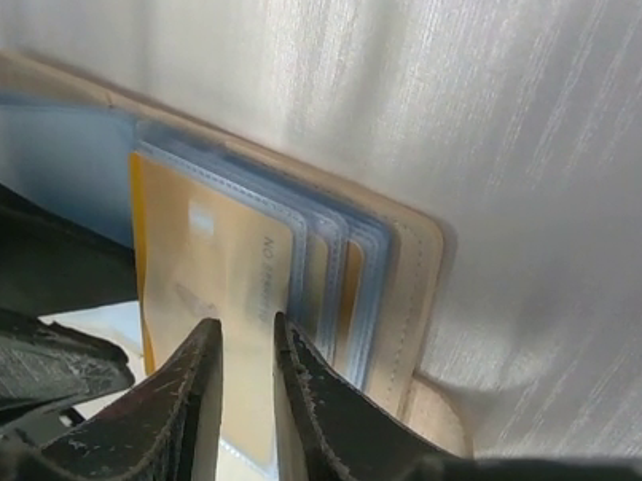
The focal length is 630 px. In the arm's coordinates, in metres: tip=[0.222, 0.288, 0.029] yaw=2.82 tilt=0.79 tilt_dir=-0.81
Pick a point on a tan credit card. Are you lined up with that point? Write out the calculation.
Tan credit card: pixel (212, 257)
Spot straight below the gripper: (297, 298)
Offset right in the picture: about -0.020 m
Offset up in the picture: about 0.009 m
Picture right, in the arm's axes = (cos(yaw), sin(yaw)) = (cos(2.82), sin(2.82)) = (-0.949, 0.316)
Picture up, in the arm's axes = (-sin(yaw), cos(yaw)) = (-0.316, -0.949)
Move = offset right * picture right + offset up * picture up = -0.020 * (-0.949, 0.316) + 0.009 * (-0.316, -0.949) = (0.016, -0.015) m
Target = tip + move = (0.222, 0.288) + (0.016, -0.015) = (0.238, 0.273) m
Length of the move = sqrt(0.016^2 + (-0.015)^2) = 0.022 m
Lined up (within 0.02 m)? 0.022 >= 0.02, so no
